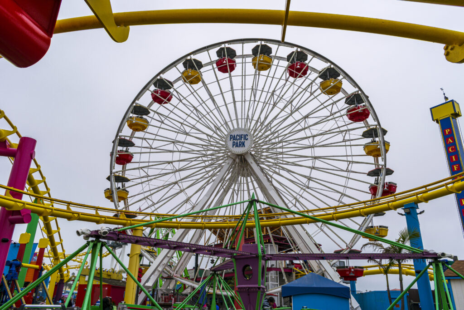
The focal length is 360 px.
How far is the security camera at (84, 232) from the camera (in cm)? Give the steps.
Opposite edges: (76, 232), (90, 231)
Real size ≈ 23.8 cm
Size in the image = √((90 - 76)² + (232 - 231)²) = 14 px
Depth = focal length · real size / size in the image = 360 · 23.8 / 14 = 612.0 cm
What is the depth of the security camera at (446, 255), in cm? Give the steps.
Opposite edges: (437, 254), (453, 256)
Real size ≈ 31.2 cm
Size in the image = √((453 - 437)² + (256 - 254)²) = 16 px
Depth = focal length · real size / size in the image = 360 · 31.2 / 16 = 702.0 cm
